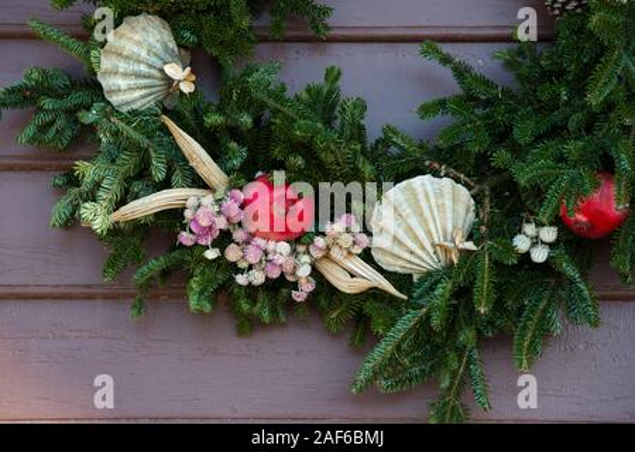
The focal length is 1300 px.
Q1. Tell me the distance from the viewpoint to the white berry cluster. Answer in feet. Answer in a sentence.
A1. The estimated depth of the white berry cluster from the camera is 4.6 ft.

Q2. What distance is the red pomegranate at 275,211 from the camera at (feet)? Answer in a sentence.
A2. The z-distance from the camera to the red pomegranate at 275,211 is 4.5 ft.

Q3. Estimate depth: the white scallop shell at 419,223. Answer in feet. Answer in a sentence.
A3. Judging by eye, the white scallop shell at 419,223 is 4.6 ft from the camera.

Q4. Work out how far the spot at 532,110 is from the camera's viewpoint. Answer in feet. Answer in a sentence.
A4. The depth of the spot at 532,110 is 4.6 ft.

Q5. Distance, the red pomegranate at 275,211 to the white berry cluster at 535,240 (feet)? Answer in a sentence.
A5. The direct distance between the red pomegranate at 275,211 and the white berry cluster at 535,240 works out to 0.9 ft.

Q6. Compute the depth of the spot at 590,187 in camera coordinates. Answer in feet. Answer in a sentence.
A6. From where the picture was taken, the spot at 590,187 is about 4.4 ft away.

Q7. need distance the spot at 230,236 to the white scallop shell at 419,223
Answer in feet. Answer in a sentence.
A7. The spot at 230,236 and the white scallop shell at 419,223 sit about 0.7 ft from each other.

